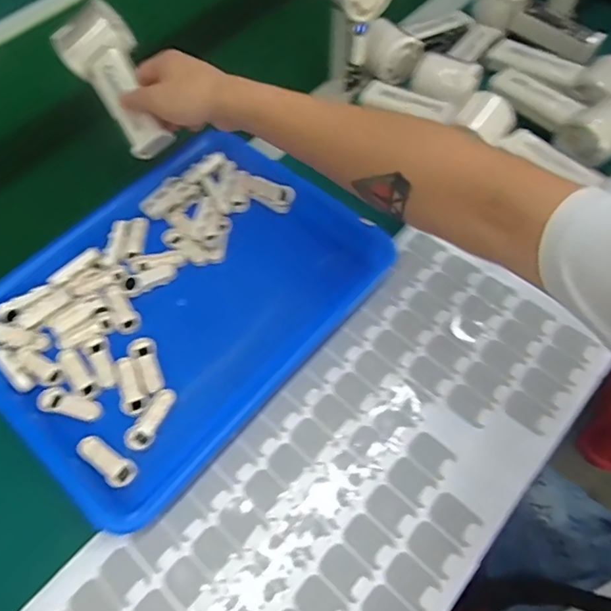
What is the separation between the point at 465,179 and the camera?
0.341 m

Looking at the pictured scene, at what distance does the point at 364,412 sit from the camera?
426mm

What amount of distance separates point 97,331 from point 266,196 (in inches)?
8.25

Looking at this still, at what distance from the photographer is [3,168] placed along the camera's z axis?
96.3cm

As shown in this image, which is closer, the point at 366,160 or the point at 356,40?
the point at 366,160

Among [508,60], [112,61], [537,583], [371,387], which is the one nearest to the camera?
[371,387]

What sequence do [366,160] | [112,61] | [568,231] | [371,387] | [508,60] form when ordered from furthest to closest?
[508,60] → [112,61] → [371,387] → [366,160] → [568,231]

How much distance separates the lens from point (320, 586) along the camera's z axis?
1.204 feet

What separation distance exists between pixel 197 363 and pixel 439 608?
9.77 inches

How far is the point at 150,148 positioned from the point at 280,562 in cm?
37.2

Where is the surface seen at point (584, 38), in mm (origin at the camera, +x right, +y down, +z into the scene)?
(323, -312, 623)

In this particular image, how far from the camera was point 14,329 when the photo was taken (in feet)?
1.449

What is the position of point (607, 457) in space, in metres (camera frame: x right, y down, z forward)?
(0.609, 0.306, 1.124)

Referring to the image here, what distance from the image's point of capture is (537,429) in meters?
0.423

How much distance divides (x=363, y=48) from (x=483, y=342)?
34.2 centimetres

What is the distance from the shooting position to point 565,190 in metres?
0.320

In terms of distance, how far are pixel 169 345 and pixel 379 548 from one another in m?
0.228

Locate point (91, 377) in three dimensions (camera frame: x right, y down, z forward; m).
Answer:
(-0.180, 0.060, 0.432)

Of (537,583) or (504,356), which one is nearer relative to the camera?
(504,356)

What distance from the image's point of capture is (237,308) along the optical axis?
18.75 inches

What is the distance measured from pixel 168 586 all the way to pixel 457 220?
31.7 cm

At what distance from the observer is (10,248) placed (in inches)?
40.74
